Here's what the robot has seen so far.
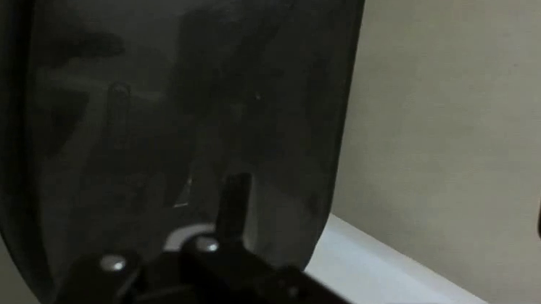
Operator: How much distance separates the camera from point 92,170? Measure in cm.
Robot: The depth of point 92,170 is 34.8 cm.
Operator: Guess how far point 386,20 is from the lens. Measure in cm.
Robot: Along the camera's viewing axis, point 386,20 is 87.4 cm out.
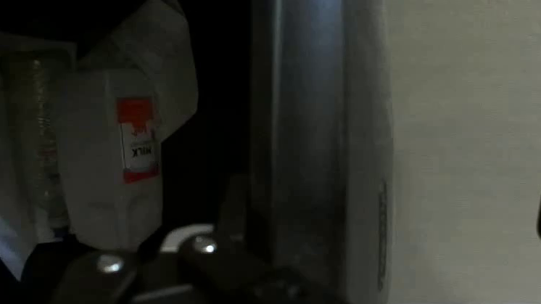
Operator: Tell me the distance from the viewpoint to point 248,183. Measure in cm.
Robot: The distance from the camera to point 248,183 is 14.3 cm.
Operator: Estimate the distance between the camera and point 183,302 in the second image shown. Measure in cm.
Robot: Measured from the camera, point 183,302 in the second image shown is 11.4 cm away.
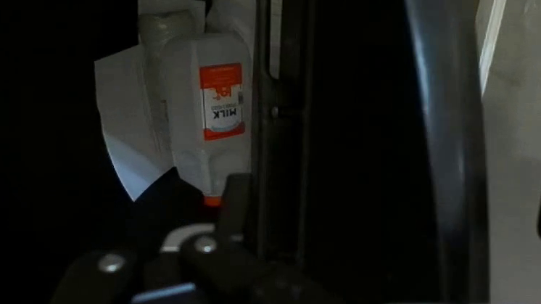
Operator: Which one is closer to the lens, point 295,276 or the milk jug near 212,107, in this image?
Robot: In the comparison between point 295,276 and the milk jug near 212,107, the closer to the camera is point 295,276.
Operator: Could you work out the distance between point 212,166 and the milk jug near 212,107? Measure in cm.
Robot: The real-world distance between point 212,166 and the milk jug near 212,107 is approximately 8.4 cm.
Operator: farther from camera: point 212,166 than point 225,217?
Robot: yes
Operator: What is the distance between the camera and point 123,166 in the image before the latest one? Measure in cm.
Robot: In camera coordinates, point 123,166 in the image before the latest one has a depth of 62.7 cm.
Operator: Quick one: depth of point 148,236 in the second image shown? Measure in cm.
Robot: In camera coordinates, point 148,236 in the second image shown has a depth of 68.9 cm.
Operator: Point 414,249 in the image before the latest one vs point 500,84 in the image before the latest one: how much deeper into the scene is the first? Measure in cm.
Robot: The front-to-back separation from point 500,84 in the image before the latest one back to point 414,249 in the image before the latest one is 11.7 cm.
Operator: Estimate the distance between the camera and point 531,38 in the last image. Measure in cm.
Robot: In camera coordinates, point 531,38 in the last image has a depth of 70.2 cm.
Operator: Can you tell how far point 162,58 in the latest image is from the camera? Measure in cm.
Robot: The camera depth at point 162,58 in the latest image is 77.6 cm.
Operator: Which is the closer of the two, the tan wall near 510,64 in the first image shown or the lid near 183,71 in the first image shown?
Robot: When the tan wall near 510,64 in the first image shown and the lid near 183,71 in the first image shown are compared by distance to the camera, the closer is the lid.
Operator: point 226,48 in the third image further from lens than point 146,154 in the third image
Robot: no
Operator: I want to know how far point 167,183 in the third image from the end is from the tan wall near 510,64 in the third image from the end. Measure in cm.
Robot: The vector from point 167,183 in the third image from the end to the tan wall near 510,64 in the third image from the end has a length of 54.8 cm.
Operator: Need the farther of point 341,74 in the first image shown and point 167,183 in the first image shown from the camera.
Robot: Checking point 341,74 in the first image shown against point 167,183 in the first image shown, the farther from the camera turns out to be point 341,74 in the first image shown.
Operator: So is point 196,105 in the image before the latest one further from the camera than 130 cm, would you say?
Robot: no
